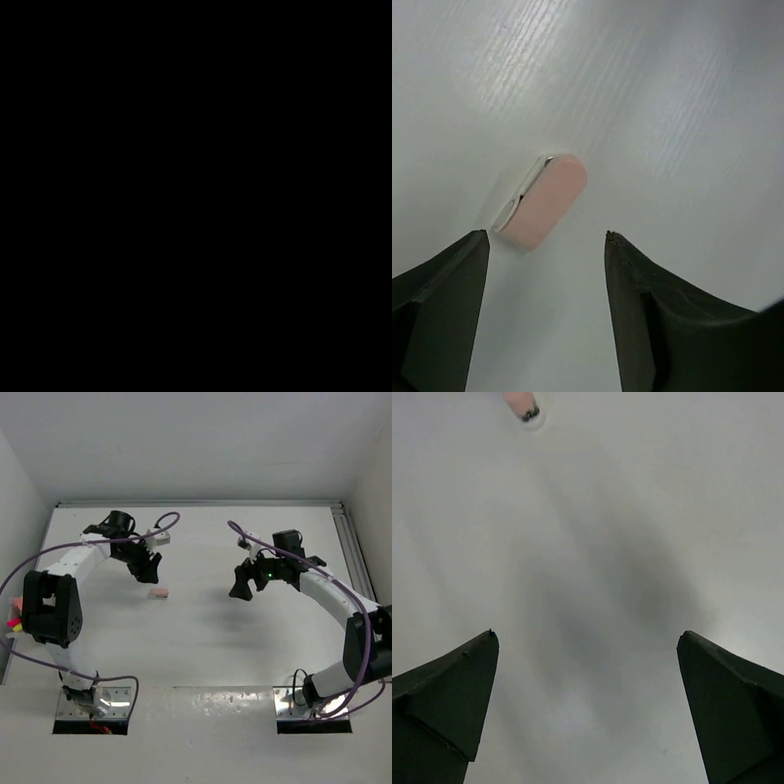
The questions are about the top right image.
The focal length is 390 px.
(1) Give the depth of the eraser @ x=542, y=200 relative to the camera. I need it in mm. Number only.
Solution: 248
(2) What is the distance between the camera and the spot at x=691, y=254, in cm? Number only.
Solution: 28.6
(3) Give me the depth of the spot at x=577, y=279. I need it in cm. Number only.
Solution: 26.5
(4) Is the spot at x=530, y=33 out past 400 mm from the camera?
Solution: No
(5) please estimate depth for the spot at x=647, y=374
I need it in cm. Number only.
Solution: 8.4
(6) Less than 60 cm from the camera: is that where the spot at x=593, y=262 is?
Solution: Yes
